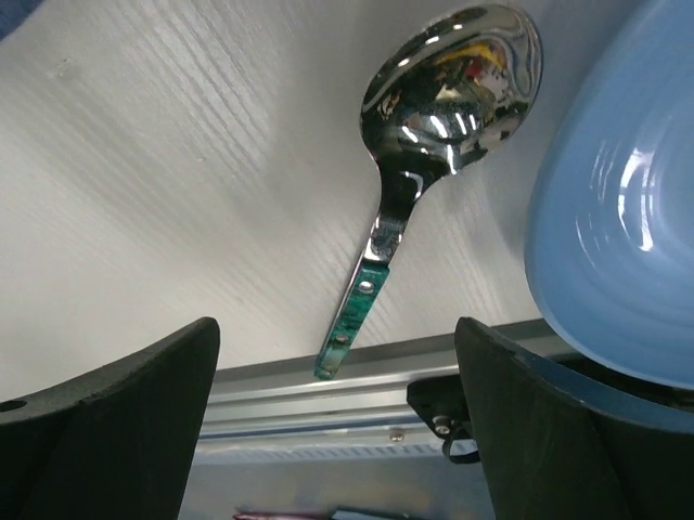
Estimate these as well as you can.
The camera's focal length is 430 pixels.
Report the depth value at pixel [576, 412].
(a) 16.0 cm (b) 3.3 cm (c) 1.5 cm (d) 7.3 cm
(d) 7.3 cm
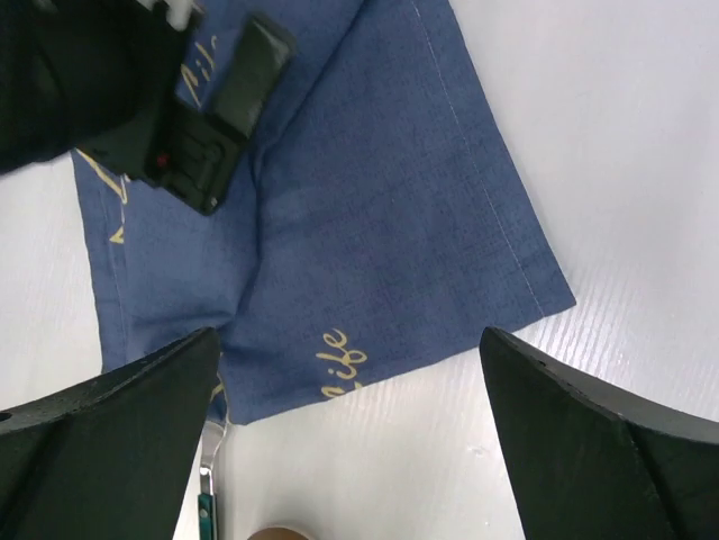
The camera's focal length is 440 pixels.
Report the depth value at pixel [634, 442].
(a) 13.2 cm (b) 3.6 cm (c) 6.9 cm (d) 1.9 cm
(c) 6.9 cm
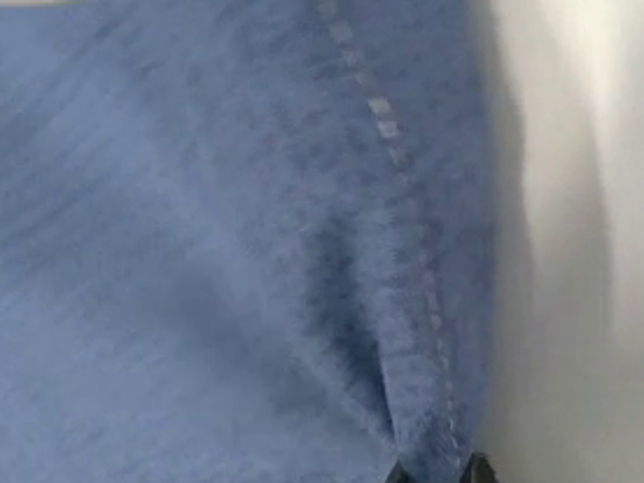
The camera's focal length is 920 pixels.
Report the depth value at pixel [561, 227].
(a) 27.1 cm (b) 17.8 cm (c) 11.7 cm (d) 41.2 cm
(c) 11.7 cm
